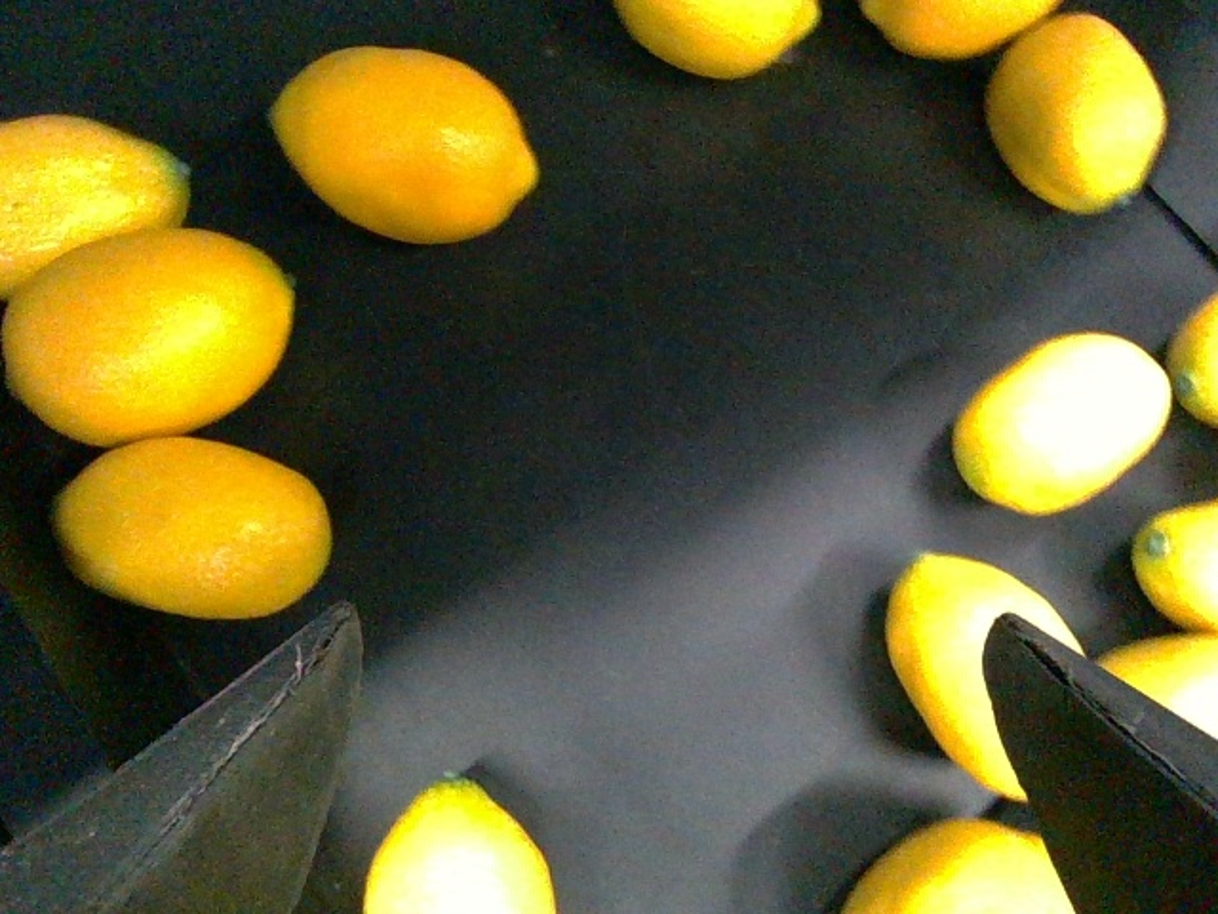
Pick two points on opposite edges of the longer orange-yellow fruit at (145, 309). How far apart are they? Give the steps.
Physical size ≈ 6.2 cm
Opposite edges: (132, 232), (167, 435)
Size in pixels = √((167 − 132)² + (435 − 232)²) = 206 px
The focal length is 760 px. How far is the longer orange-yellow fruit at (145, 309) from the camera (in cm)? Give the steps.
Distance from the camera = focal length × physical size / size in pixels = 760 × 6.2 / 206 = 22.9 cm
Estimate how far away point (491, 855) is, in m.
0.208
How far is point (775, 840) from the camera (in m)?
0.256
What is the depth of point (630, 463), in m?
0.285
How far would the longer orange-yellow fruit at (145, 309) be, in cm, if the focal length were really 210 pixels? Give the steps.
Distance from the camera = focal length × physical size / size in pixels = 210 × 6.2 / 206 = 6.3 cm
